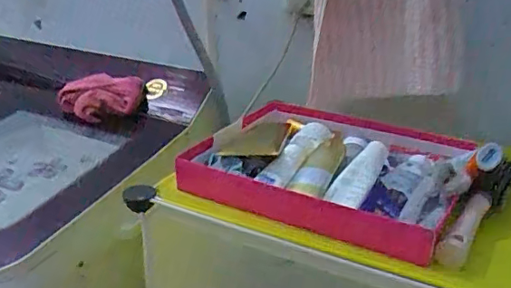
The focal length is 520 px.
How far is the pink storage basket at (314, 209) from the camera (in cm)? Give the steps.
Endpoints: (180, 154), (439, 235)
Actual size ≈ 32.7 cm
Size in pixels = √((439 − 180)² + (235 − 154)²) = 271 px
Depth = focal length × actual size ÷ size in pixels = 520 × 32.7 ÷ 271 = 62.7 cm
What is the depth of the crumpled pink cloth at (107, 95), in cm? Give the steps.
Endpoints: (58, 103), (144, 81)
Actual size ≈ 15.0 cm
Size in pixels = √((144 − 58)² + (103 − 81)²) = 89 px
Depth = focal length × actual size ÷ size in pixels = 520 × 15.0 ÷ 89 = 87.6 cm
